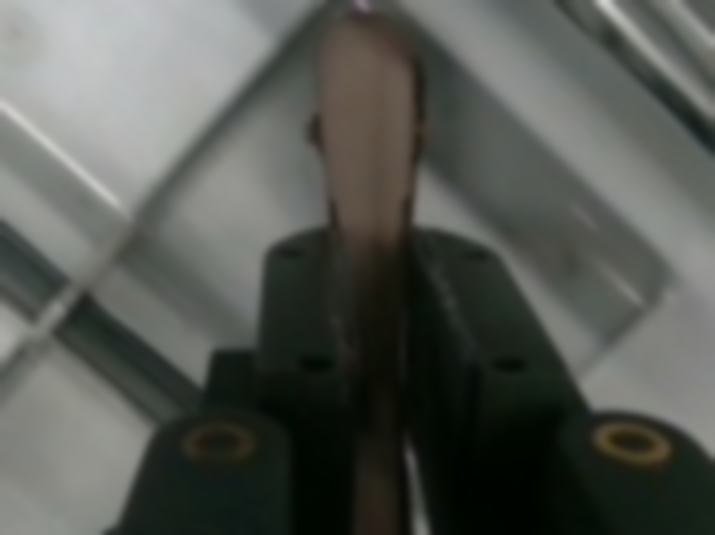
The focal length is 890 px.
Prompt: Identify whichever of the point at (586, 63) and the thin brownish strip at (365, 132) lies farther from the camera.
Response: the point at (586, 63)

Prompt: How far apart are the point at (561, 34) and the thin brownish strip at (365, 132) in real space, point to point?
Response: 3.9 centimetres

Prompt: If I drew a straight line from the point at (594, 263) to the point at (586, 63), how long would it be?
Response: 2.7 centimetres

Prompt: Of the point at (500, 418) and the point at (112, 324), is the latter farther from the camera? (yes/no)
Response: yes

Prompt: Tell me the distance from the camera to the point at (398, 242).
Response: 9.4 centimetres

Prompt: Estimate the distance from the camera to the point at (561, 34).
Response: 11.5 centimetres

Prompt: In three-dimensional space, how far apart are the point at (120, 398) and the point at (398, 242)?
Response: 5.4 centimetres

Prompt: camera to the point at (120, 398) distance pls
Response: 12.6 centimetres

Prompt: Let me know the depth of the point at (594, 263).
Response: 12.3 centimetres

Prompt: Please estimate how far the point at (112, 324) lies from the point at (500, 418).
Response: 6.7 centimetres

